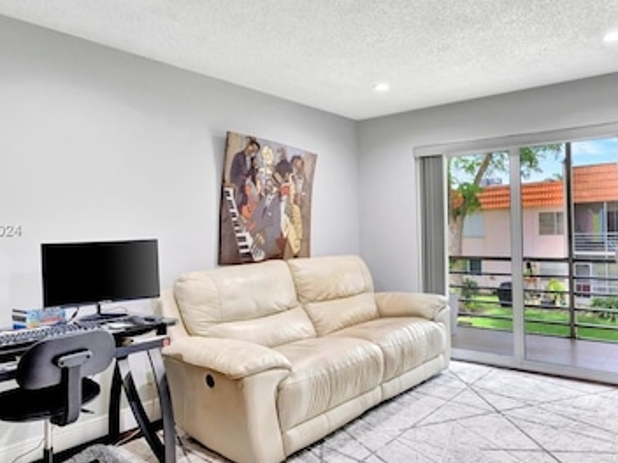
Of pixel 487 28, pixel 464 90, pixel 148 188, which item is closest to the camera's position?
pixel 487 28

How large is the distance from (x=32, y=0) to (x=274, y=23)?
3.94 feet

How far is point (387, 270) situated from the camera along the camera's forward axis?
4.90 metres

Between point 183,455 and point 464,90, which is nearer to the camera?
point 183,455

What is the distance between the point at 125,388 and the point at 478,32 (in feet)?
9.38

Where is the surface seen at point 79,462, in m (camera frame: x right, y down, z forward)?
(-1.21, 1.24, 2.73)

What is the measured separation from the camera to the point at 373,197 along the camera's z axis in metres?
5.02

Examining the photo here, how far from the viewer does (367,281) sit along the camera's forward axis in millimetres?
4515

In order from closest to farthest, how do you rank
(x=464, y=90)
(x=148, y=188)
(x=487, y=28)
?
(x=487, y=28)
(x=148, y=188)
(x=464, y=90)

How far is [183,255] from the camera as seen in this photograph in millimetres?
3544

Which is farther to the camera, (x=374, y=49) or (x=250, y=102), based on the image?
(x=250, y=102)

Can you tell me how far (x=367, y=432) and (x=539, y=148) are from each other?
272 centimetres

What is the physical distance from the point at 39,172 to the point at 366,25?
6.61 feet

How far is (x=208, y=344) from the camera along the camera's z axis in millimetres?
2755

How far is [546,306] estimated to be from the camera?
4.12m

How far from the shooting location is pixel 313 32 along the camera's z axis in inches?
113

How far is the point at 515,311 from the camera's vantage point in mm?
4022

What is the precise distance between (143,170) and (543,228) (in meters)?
3.17

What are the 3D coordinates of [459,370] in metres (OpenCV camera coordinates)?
(1.31, 1.21, 4.06)

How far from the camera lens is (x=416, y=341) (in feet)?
11.6

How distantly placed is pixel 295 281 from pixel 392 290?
1308mm

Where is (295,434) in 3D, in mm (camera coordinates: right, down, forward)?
(-56, 1095, 2630)

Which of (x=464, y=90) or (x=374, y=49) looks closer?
(x=374, y=49)
